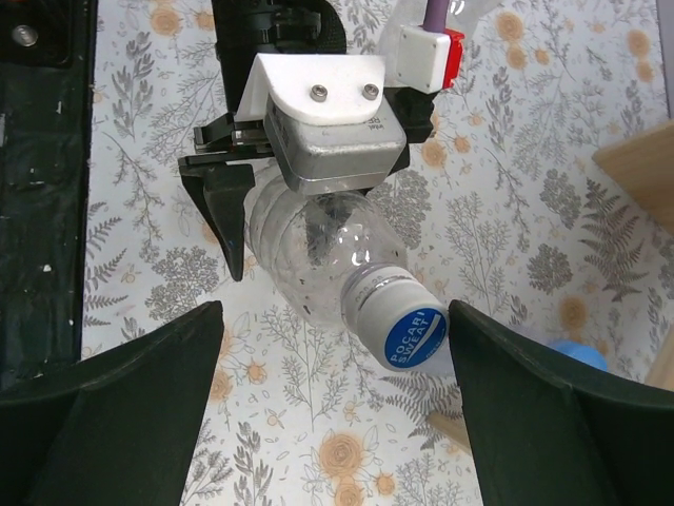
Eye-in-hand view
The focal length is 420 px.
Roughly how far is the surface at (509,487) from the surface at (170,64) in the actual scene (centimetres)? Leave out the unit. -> 44.5
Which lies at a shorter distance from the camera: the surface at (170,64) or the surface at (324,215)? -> surface at (324,215)
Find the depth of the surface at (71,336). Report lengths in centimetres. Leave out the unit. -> 36.3
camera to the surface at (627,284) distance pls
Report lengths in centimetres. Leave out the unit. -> 51.1
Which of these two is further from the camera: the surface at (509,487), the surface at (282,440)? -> surface at (282,440)
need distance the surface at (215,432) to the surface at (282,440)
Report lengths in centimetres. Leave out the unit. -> 6.3
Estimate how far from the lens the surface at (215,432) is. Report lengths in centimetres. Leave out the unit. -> 38.1
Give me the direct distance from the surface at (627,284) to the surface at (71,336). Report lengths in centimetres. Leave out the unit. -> 61.7
